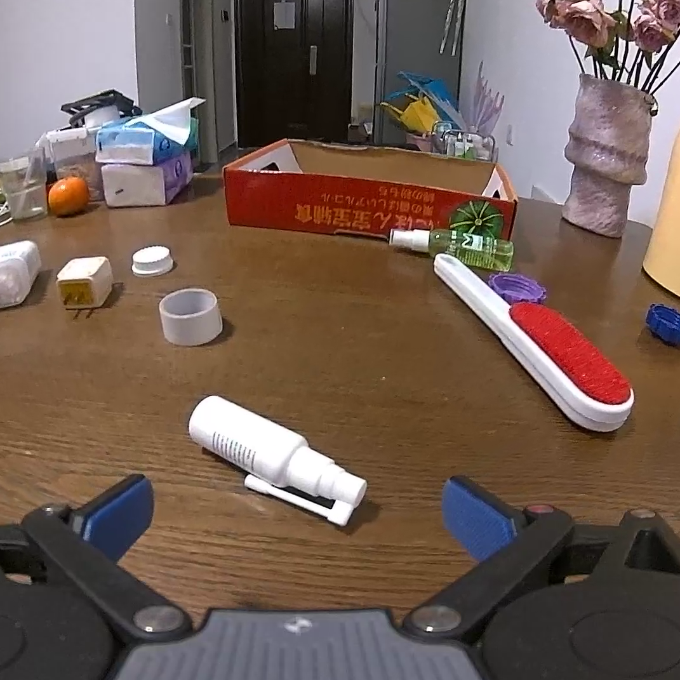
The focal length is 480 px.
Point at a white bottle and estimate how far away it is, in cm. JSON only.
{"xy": [275, 456], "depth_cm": 22.4}
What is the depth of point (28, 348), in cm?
34.2
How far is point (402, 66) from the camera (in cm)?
256.0
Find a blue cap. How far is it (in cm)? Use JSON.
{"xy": [666, 324], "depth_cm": 34.6}
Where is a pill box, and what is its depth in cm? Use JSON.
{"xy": [84, 279], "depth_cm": 37.1}
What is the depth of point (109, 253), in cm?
49.1
